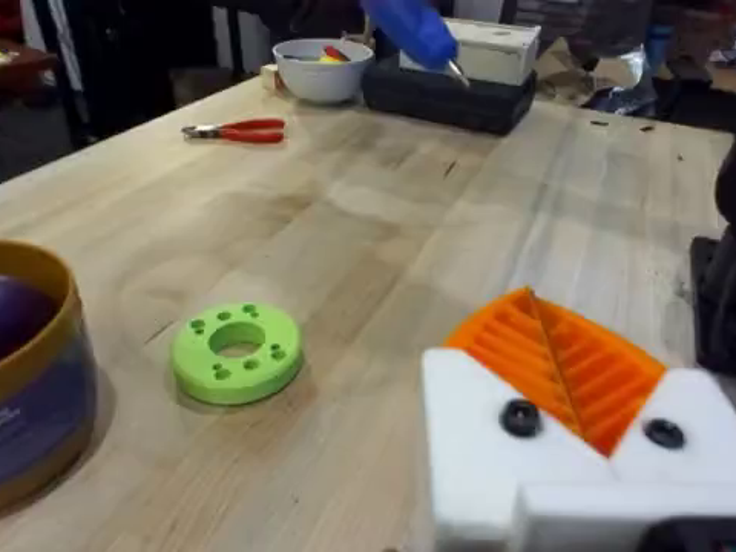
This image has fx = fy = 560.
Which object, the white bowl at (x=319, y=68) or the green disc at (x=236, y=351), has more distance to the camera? the white bowl
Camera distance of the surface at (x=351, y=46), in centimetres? 89.5cm
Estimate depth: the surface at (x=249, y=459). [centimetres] 33.5cm
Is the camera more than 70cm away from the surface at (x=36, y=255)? no
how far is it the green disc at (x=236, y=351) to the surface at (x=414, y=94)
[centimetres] 54.3cm
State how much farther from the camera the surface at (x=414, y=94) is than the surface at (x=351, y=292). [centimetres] 34.0cm
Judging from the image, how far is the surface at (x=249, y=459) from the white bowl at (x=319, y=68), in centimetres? 62.8cm
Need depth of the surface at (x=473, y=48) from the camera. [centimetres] 78.0cm
